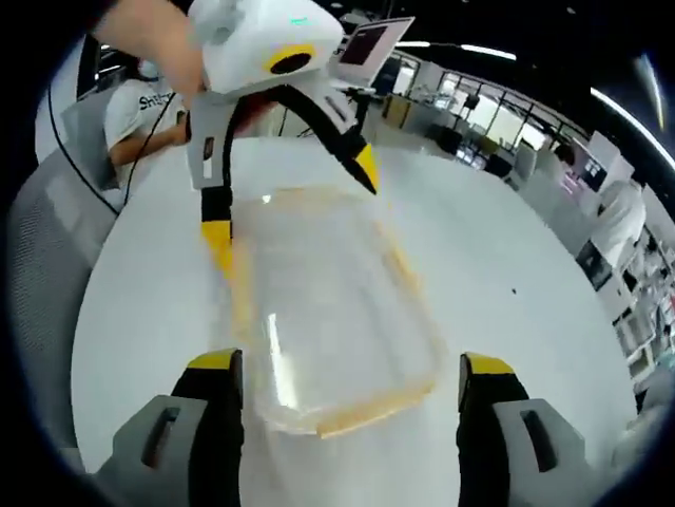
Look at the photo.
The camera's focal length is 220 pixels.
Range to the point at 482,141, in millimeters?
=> 3532 mm or so.
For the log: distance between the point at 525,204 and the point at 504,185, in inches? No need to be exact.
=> Looks like 5 in.
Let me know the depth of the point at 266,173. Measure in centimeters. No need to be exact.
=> Around 35 cm.
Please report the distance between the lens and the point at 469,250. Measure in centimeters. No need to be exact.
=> 33 cm from the camera.
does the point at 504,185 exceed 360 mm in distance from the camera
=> Yes.
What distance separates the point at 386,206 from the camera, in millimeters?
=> Estimated at 353 mm.
